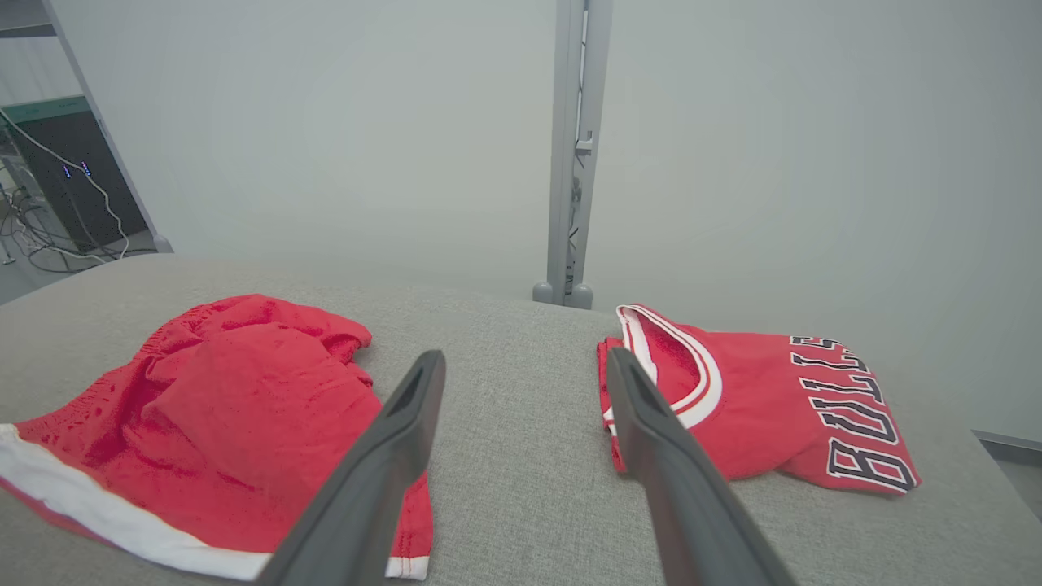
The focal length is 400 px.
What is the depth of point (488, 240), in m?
0.738
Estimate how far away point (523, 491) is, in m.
0.249
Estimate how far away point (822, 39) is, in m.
0.474
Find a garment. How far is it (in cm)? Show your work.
Position in the image: (175, 466)
Opposite edges: (99, 539), (278, 299)
Apparent size = sqrt((278 - 99)^2 + (539 - 299)^2) = 299 px
Physical size: about 19.5 cm
Distance = focal length * physical size / apparent size = 400 * 19.5 / 299 = 26.1 cm
